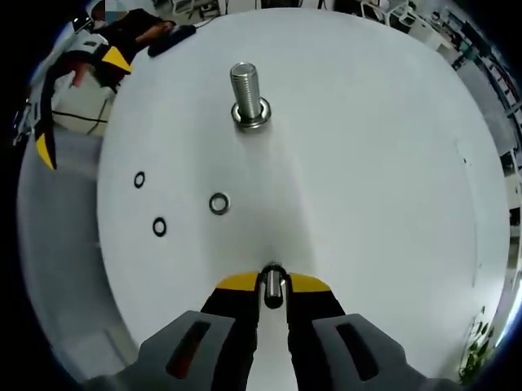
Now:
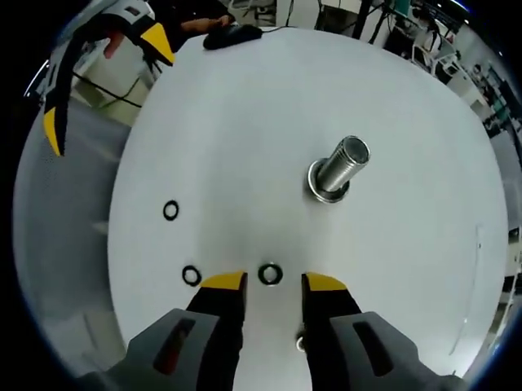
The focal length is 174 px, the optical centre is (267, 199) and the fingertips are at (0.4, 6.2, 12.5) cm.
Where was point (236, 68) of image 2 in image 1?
[179, 62]
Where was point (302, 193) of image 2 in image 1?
[235, 133]
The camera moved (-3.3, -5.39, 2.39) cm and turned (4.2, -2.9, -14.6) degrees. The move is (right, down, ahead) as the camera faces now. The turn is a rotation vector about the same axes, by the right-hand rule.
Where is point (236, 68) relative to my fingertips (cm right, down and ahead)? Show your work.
Match in image 1: (179, 62)
Lens distortion: too large to triangulate
Depth by eye: about 18.5 cm
Right of the camera: about -4.1 cm
Down from the camera: about -18.0 cm
From the fingertips = (right, down, depth) - fingertips = (-4.1, -18.0, 18.5) - (0.4, 6.2, 12.5) = (-4.5, -24.2, 6.0) cm
Between the fingers? no
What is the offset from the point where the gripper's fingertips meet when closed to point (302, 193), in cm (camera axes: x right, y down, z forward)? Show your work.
Match in image 1: (235, 133)
Lens distortion: too large to triangulate
Depth by eye: about 14.1 cm
Right of the camera = (x - centre x) * depth / focal length = (302 - 267) * 14.1 / 174 = 2.8 cm
Down from the camera = (y - centre y) * depth / focal length = (193 - 199) * 14.1 / 174 = -0.5 cm
From the fingertips = (right, down, depth) - fingertips = (2.8, -0.5, 14.1) - (0.4, 6.2, 12.5) = (2.4, -6.7, 1.6) cm
Between the fingers? no
